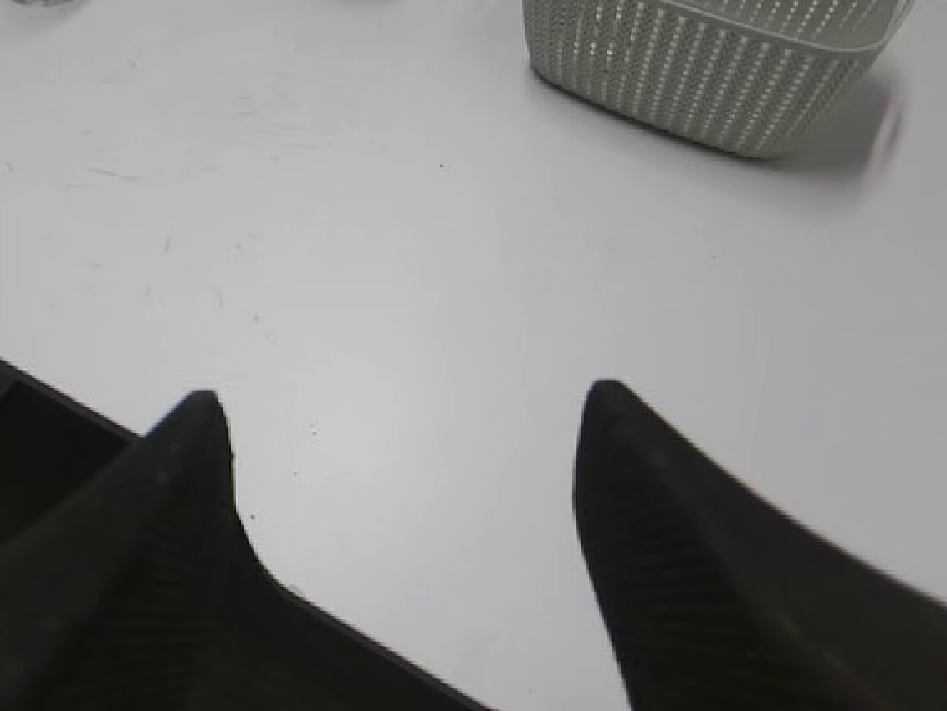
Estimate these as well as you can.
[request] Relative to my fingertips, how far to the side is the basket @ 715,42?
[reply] It's 0.165 meters to the right.
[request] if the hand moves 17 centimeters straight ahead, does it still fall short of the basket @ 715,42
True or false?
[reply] True
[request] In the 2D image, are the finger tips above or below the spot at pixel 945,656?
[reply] In the 2D image, the finger tips are above the spot at pixel 945,656.
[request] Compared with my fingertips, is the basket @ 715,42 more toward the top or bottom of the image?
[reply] The basket @ 715,42 is closer to the top edge than the fingertips.
